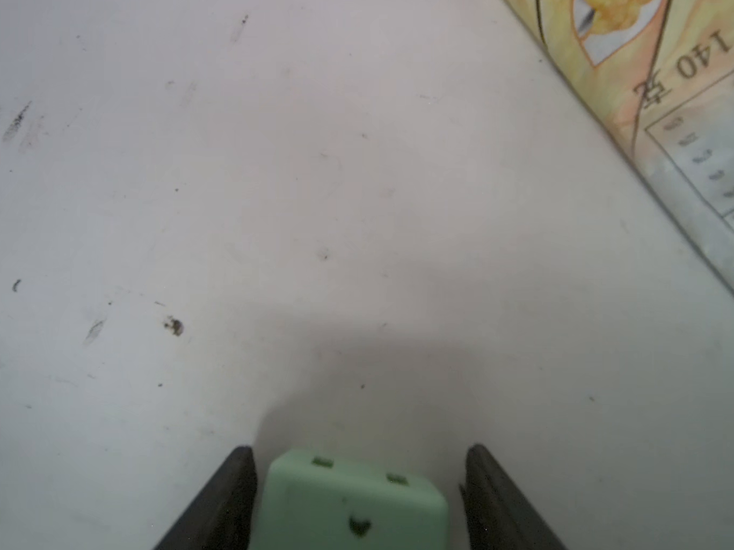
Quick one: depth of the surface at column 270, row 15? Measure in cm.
Around 14 centimeters.
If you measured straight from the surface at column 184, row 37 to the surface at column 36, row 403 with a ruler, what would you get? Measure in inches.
Estimated: 5 inches.
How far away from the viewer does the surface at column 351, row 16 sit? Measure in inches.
The camera is 5 inches from the surface at column 351, row 16.
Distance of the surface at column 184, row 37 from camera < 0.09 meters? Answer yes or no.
No.
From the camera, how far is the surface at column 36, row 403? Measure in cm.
Around 10 centimeters.
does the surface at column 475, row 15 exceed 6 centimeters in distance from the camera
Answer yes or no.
Yes.
